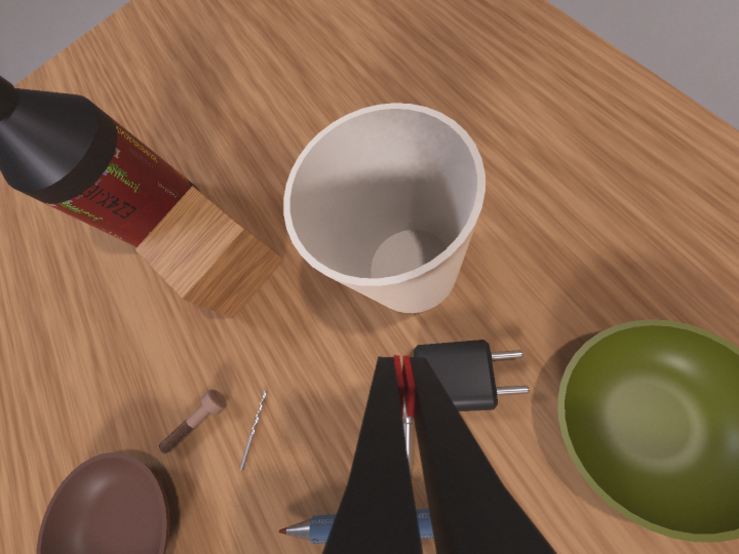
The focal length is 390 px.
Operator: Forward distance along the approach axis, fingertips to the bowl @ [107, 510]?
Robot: 9.7 centimeters ahead.
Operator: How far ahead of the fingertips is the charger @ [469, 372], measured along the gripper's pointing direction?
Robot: Something like 8.5 centimeters.
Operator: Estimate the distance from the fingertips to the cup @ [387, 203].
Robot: I estimate 13.7 centimeters.
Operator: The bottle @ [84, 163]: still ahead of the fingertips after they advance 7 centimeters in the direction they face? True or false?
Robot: true
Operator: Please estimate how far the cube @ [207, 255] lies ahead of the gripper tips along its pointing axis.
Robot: 12.1 centimeters along the approach axis.
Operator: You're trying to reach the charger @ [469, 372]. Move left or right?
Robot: For the charger @ [469, 372], it's right.
